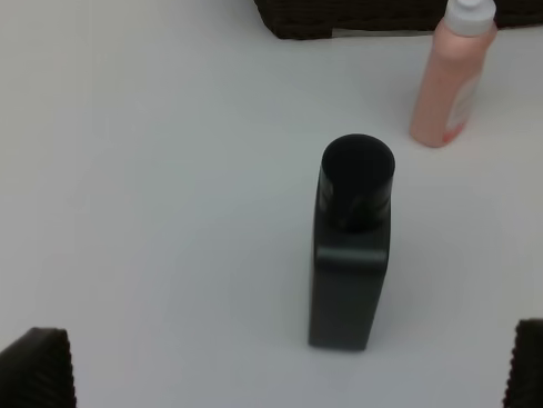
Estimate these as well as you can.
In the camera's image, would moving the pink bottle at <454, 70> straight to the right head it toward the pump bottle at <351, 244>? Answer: No.
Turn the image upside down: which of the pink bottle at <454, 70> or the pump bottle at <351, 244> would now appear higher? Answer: The pump bottle.
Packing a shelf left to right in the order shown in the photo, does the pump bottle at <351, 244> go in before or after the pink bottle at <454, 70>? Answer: Before.
